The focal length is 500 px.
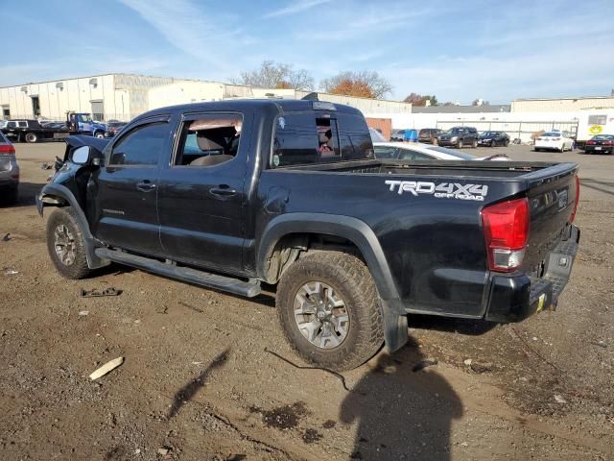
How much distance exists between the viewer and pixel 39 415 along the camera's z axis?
3.11 meters

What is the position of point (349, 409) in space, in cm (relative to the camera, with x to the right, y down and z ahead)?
(27, 115, 321)

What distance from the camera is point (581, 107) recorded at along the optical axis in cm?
6378

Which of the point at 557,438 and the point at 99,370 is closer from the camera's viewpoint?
the point at 557,438

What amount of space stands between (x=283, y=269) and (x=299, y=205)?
27.7 inches

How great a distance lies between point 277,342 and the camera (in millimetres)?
4160

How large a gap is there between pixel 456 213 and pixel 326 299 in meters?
1.18

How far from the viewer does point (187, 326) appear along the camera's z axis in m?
4.49

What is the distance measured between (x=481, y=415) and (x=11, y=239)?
7282 millimetres

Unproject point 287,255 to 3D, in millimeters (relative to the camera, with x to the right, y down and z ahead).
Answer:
(-158, 204, 4008)

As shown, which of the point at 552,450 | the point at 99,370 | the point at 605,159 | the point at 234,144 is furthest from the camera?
the point at 605,159

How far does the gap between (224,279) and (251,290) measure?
1.26 ft

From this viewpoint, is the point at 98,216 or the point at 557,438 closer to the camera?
the point at 557,438

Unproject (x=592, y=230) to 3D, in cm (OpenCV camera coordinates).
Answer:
(491, -1, 859)

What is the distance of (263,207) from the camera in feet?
12.3

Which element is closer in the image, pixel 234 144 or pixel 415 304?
pixel 415 304

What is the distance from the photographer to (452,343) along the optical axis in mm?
4180

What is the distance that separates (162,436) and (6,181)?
30.2 feet

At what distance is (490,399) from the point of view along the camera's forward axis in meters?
3.33

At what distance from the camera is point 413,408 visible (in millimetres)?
3211

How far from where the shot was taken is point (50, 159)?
72.6 ft

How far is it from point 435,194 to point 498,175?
1.76 meters

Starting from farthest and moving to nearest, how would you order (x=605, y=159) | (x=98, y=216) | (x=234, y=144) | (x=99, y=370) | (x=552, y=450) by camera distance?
(x=605, y=159) → (x=98, y=216) → (x=234, y=144) → (x=99, y=370) → (x=552, y=450)
